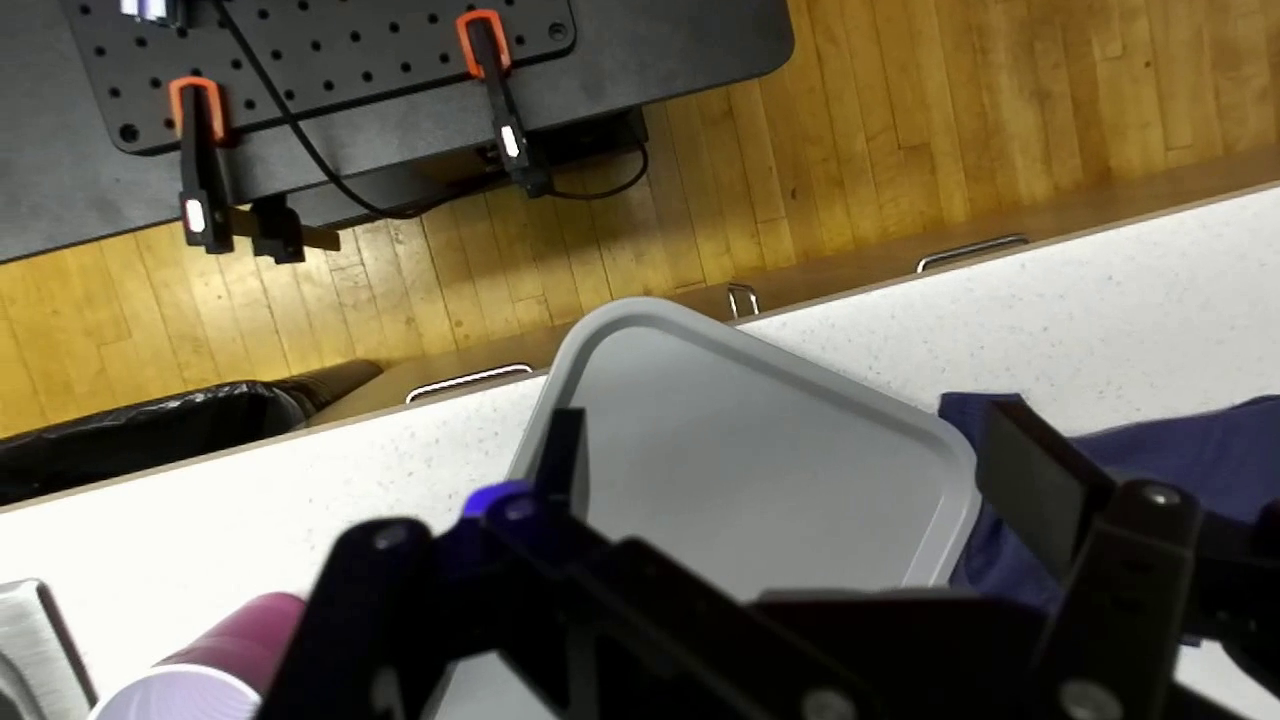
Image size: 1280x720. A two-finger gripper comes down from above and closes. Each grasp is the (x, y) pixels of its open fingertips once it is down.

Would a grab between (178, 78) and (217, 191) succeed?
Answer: No

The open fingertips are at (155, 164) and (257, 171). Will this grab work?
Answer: Yes

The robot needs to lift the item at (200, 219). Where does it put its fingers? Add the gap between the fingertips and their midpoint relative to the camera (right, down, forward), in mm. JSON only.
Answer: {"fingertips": [[175, 165], [232, 164]], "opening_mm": 34, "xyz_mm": [-280, -118, 463]}

